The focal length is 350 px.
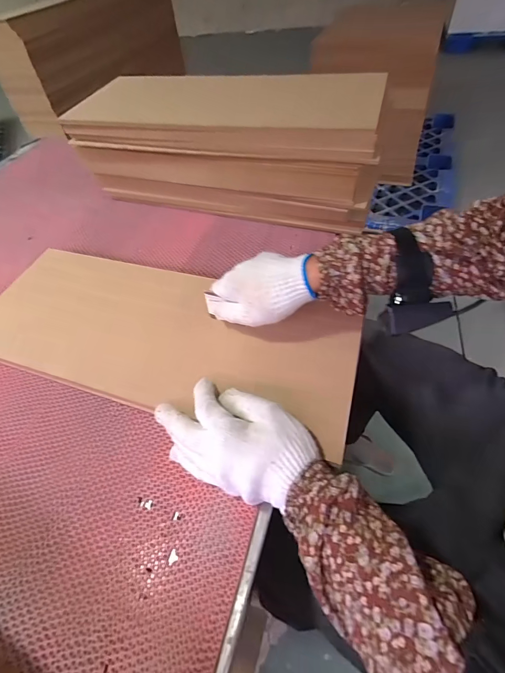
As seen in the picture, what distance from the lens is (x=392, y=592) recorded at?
11.05 inches

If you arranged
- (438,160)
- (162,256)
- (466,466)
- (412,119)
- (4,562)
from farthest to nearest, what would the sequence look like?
(438,160), (412,119), (162,256), (466,466), (4,562)

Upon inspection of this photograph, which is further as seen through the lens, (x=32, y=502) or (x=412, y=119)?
(x=412, y=119)

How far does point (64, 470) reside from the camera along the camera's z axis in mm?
408

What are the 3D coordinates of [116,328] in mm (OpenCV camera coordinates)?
(-186, -17, 475)

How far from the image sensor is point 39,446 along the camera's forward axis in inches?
16.94

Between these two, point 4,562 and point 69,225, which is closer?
point 4,562

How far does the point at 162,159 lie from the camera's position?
54.5 centimetres

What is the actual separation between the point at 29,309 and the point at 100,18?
41.65 inches

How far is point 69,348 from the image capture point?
0.459 meters

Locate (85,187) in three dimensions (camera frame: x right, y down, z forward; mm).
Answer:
(-363, -332, 709)

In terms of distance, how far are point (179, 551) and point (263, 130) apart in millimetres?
505

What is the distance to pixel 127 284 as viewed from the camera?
0.511m

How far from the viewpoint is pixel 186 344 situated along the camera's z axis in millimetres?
452

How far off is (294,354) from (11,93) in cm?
132.3

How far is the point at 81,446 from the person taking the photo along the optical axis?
0.422 metres

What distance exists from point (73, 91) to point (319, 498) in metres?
1.422

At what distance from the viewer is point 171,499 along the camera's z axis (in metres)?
0.383

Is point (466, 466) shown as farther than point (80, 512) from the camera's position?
Yes

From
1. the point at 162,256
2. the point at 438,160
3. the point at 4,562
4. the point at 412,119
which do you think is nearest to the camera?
the point at 4,562

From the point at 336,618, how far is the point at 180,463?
0.185m

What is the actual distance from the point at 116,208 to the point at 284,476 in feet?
1.976

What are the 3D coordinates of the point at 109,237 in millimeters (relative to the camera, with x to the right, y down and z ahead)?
(-265, -190, 620)
